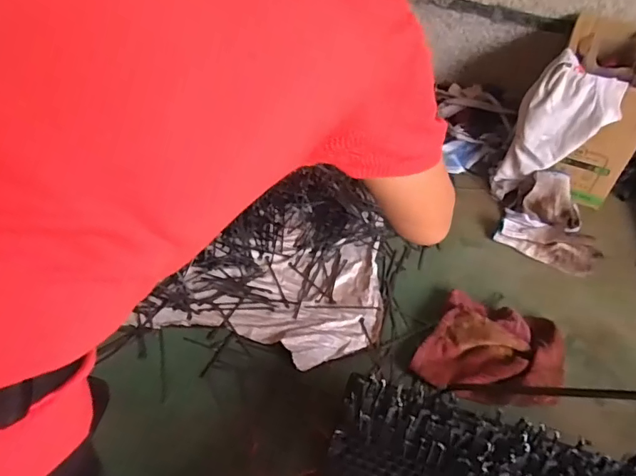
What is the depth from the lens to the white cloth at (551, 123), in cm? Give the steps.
Edge pixels: (600, 74), (500, 199)
Physical size across the view ~ 28.5 cm
Size in the image = sqrt((600 - 500)**2 + (199 - 74)**2) = 160 px
Focal length ~ 480 px
Depth = focal length * physical size / size in the image = 480 * 28.5 / 160 = 85.5 cm
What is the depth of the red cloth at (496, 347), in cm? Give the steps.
Edge pixels: (426, 337), (563, 382)
Physical size across the view ~ 19.6 cm
Size in the image = sqrt((563 - 426)**2 + (382 - 337)**2) = 144 px
Depth = focal length * physical size / size in the image = 480 * 19.6 / 144 = 65.3 cm
